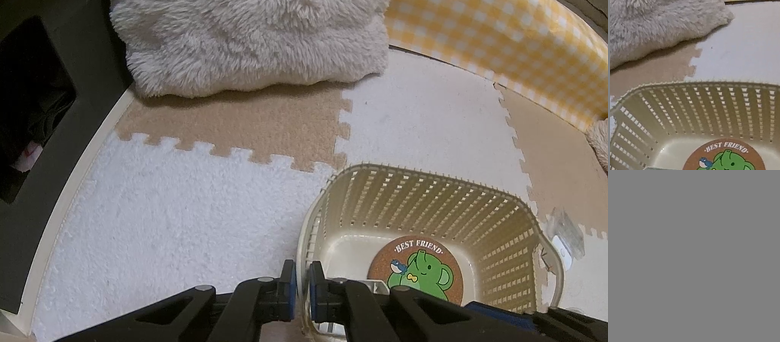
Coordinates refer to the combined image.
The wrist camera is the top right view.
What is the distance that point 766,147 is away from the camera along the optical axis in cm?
22.2

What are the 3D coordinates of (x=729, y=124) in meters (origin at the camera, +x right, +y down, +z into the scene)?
(0.038, 0.042, 0.230)

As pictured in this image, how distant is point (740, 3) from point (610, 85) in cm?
33.8

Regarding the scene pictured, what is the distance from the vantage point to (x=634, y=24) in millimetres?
354

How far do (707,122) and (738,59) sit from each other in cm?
14.4

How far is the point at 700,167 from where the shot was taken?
0.744ft

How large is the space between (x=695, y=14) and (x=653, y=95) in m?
0.204

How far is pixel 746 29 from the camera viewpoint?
39.2cm

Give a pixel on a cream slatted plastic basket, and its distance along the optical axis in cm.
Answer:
(711,97), 20.7 cm

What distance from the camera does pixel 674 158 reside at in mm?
254

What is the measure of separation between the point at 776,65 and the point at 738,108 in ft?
0.475

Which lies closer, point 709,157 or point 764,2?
point 709,157

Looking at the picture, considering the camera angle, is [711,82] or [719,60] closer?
[711,82]

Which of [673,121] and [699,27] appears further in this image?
[699,27]

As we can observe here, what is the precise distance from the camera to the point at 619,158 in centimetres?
21.0

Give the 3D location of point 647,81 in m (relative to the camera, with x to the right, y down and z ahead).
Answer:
(-0.084, -0.008, 0.374)

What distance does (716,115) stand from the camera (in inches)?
8.89

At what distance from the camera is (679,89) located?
0.209 meters
